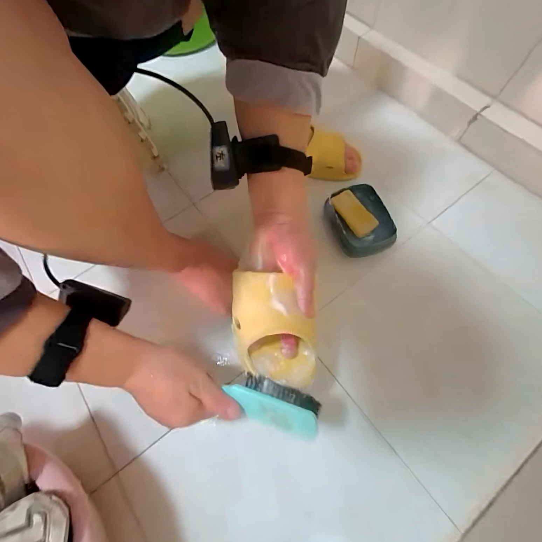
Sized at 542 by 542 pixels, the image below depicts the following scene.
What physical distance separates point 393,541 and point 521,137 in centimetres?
77.7

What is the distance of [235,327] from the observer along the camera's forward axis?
12.37 inches

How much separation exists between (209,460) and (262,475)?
0.087 meters

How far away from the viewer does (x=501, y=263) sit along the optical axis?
2.007ft

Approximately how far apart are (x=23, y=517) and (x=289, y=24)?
51.1cm

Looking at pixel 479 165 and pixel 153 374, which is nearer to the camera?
pixel 153 374

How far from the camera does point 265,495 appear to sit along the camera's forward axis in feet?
1.357

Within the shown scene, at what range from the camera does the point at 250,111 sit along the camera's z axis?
0.304 meters

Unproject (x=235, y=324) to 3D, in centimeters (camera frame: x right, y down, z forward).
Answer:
(-4.1, 6.2, 31.5)

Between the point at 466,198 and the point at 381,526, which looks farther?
the point at 466,198

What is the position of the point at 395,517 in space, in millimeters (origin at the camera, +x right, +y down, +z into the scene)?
(165, 328, 365)

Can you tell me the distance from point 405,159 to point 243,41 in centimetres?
54.8

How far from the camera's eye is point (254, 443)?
458mm

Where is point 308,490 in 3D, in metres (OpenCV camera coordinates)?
(0.057, 0.328, 0.411)

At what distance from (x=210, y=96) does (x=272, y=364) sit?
818 millimetres

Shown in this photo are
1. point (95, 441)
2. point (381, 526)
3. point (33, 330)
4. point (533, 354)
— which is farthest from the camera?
point (533, 354)

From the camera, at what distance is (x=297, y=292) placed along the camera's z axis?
1.001 ft

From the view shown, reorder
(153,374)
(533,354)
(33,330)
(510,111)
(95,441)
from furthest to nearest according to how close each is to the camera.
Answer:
(510,111) > (533,354) > (95,441) > (153,374) > (33,330)

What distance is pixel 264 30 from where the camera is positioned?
264 mm

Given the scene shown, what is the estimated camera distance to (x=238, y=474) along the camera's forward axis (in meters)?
0.430

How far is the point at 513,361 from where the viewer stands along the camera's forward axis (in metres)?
0.463

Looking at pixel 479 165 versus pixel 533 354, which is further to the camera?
pixel 479 165

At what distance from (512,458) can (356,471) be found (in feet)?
0.686
